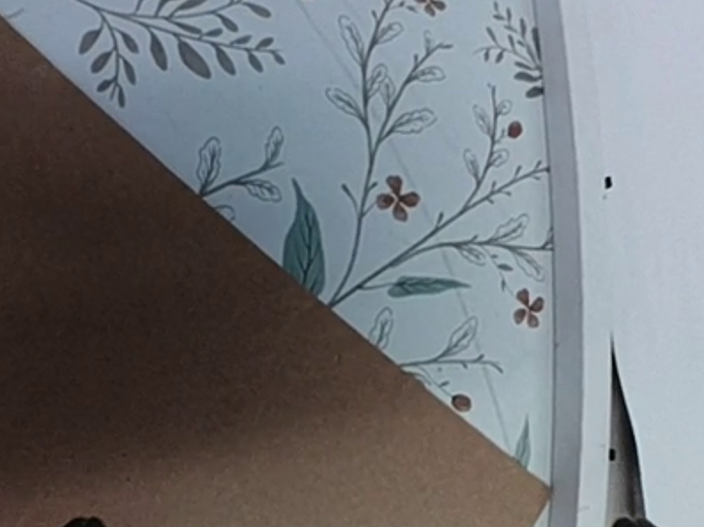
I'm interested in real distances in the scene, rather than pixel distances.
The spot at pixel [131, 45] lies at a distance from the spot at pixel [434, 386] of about 13.7 centimetres.
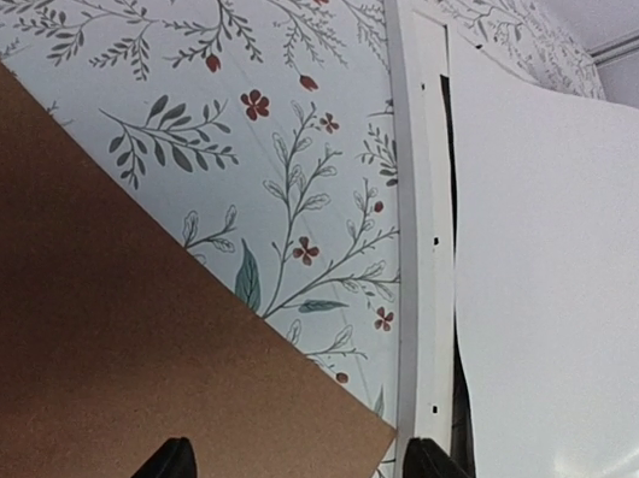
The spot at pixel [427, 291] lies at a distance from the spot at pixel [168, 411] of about 15.6 centimetres.
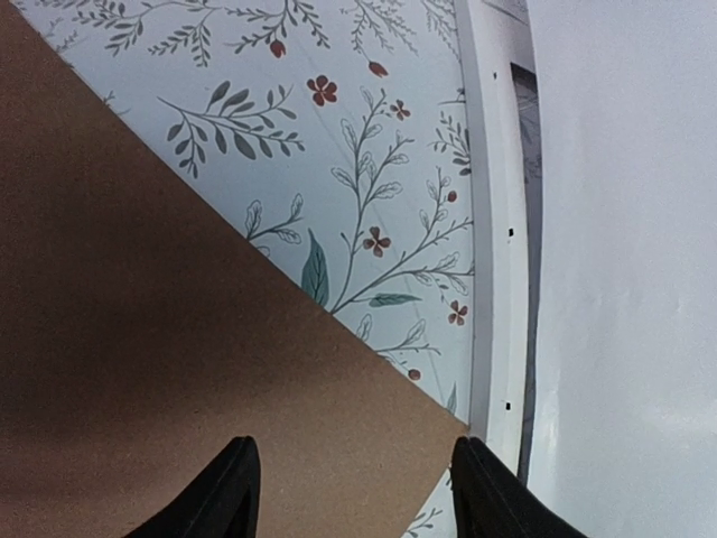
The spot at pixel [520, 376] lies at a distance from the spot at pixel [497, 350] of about 3.9 centimetres.
